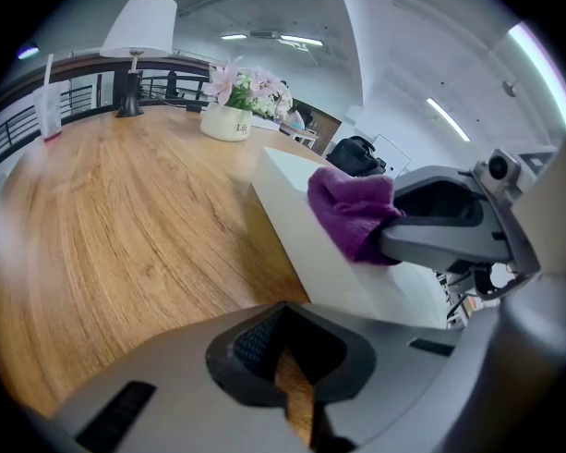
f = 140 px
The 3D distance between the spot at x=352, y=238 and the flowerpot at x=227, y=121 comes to 34 centimetres.
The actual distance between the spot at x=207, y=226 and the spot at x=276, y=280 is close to 8 centimetres.
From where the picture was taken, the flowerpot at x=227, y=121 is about 26 centimetres away.
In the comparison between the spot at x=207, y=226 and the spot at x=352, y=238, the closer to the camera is the spot at x=352, y=238.
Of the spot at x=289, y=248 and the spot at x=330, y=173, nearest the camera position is the spot at x=330, y=173.
